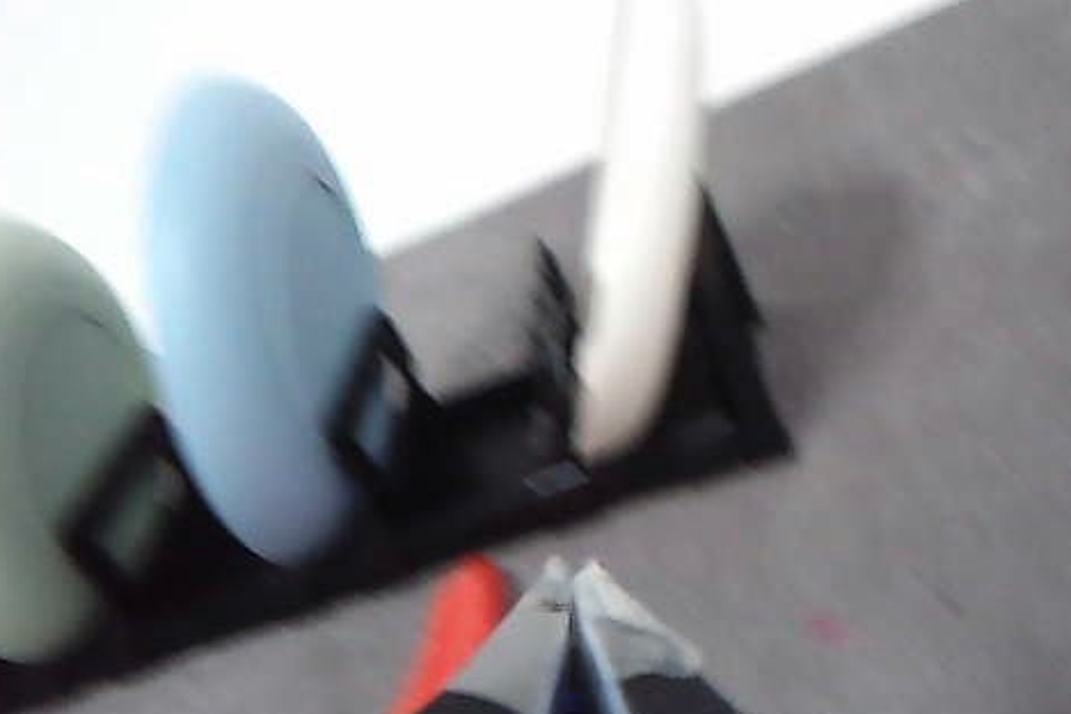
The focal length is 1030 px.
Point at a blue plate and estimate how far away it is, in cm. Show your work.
Pixel: (264, 273)
Edges: (262, 90), (262, 554)
Size in the image = 554 - 90 = 464 px
Real size ≈ 17.8 cm
Depth = focal length × real size / size in the image = 1030 × 17.8 / 464 = 39.5 cm
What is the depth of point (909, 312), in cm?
43.4
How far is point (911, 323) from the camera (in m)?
0.427
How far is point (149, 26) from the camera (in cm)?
69.4
